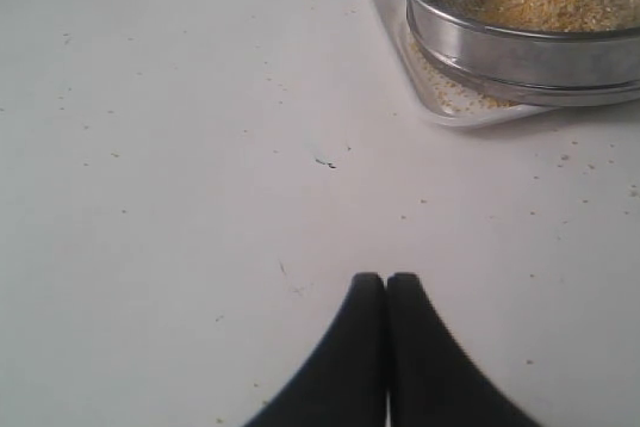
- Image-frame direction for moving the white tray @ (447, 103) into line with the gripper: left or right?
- left
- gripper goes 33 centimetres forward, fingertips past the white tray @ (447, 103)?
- yes
